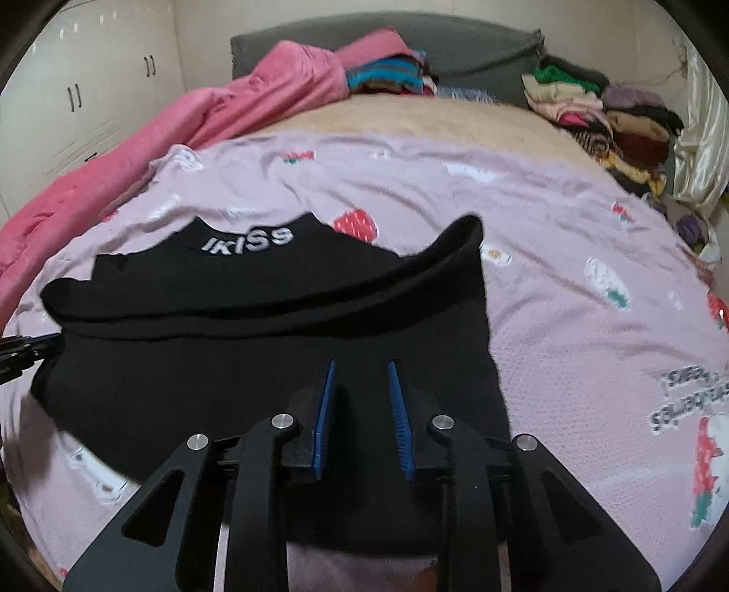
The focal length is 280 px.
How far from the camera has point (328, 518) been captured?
9.3 centimetres

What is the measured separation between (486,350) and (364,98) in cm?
134.9

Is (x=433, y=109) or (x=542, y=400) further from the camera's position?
(x=433, y=109)

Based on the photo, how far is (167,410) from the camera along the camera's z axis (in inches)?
5.08

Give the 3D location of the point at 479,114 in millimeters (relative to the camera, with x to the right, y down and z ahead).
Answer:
(464, -733, 859)

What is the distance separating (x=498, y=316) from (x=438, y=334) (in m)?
0.07

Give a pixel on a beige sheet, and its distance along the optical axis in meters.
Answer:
(410, 119), 0.718 meters

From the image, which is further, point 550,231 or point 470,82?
point 470,82

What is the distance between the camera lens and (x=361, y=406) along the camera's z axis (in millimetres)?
130

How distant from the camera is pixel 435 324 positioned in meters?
0.16

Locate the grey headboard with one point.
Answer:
(455,41)

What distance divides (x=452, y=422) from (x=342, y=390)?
0.246 ft

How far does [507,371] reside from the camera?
6.37 inches

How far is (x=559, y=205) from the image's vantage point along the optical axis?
1.024ft

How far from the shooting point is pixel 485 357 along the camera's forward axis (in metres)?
0.15

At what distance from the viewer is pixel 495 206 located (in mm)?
300

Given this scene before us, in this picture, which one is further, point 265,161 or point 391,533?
point 265,161

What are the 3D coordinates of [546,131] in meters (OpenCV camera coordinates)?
(0.732, -0.665, 0.778)

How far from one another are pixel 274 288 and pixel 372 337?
85mm
